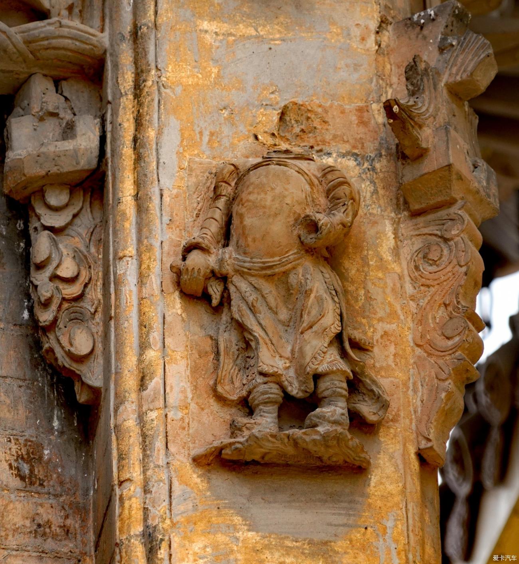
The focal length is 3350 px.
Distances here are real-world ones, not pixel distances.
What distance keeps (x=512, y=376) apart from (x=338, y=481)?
24.0 ft

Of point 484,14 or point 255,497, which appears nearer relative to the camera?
point 255,497

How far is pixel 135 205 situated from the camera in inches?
486

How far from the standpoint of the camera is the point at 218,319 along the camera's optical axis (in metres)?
12.0

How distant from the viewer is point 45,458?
12319mm

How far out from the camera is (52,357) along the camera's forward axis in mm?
12288

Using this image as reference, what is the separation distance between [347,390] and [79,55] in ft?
7.10

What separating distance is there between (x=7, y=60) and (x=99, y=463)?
5.95ft

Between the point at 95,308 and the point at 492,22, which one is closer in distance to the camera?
the point at 95,308

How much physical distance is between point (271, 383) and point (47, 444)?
4.04 ft

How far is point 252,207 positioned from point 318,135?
869 millimetres

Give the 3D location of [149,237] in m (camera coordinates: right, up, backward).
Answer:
(-0.40, 0.16, -12.19)

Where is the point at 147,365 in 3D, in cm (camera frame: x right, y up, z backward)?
(-39, -29, -1175)

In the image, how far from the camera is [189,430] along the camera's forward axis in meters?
11.6

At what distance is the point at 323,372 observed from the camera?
11478 mm

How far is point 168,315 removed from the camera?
39.2 ft

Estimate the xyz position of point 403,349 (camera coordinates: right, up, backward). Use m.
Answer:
(0.52, -0.24, -12.09)

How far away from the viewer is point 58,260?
12.4 meters

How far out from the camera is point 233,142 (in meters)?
12.6

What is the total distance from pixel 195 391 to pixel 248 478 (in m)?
0.45

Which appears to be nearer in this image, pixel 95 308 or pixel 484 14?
pixel 95 308
